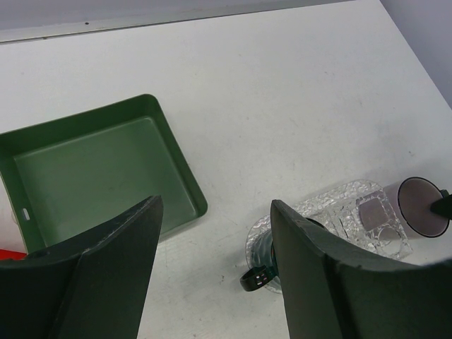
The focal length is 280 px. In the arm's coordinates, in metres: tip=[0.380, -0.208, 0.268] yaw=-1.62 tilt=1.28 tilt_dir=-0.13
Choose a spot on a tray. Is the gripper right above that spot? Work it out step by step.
Tray: pixel (74, 171)
Going straight down, the gripper lands at: (173, 251)
Error right in the picture ≈ -0.142 m
Error up in the picture ≈ 0.098 m
Picture right, in the arm's axes = (cos(yaw), sin(yaw)) = (cos(-1.62), sin(-1.62)) = (-0.049, -0.999)
Picture up, in the arm's axes = (-sin(yaw), cos(yaw)) = (0.999, -0.049)
Move = error right * picture right + error up * picture up = -0.142 * (-0.049, -0.999) + 0.098 * (0.999, -0.049) = (0.105, 0.137) m
Goal = tip + move = (0.380, -0.208) + (0.105, 0.137) = (0.485, -0.071) m
Distance to move = sqrt(0.105^2 + 0.137^2) = 0.173 m
Lined up (within 0.02 m)? 0.173 >= 0.02, so no
